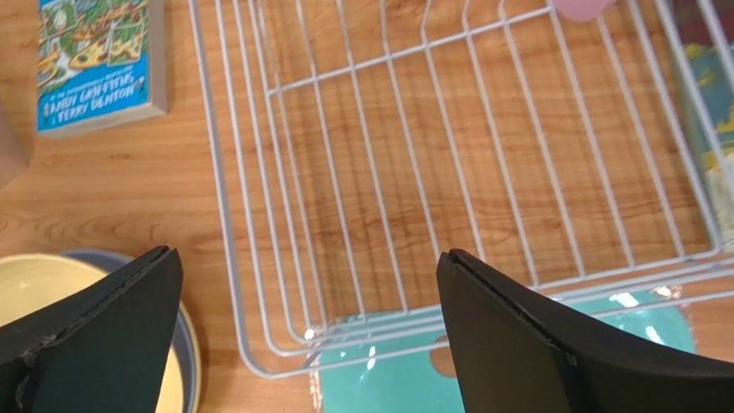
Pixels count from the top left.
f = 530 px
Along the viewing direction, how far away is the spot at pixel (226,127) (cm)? 45.7cm.
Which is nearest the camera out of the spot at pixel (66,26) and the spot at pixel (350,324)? The spot at pixel (350,324).
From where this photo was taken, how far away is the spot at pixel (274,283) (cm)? 42.7cm.
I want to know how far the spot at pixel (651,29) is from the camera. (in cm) 40.7cm.
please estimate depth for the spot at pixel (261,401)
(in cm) 41.3cm.
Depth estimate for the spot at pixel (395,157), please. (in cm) 42.5cm.
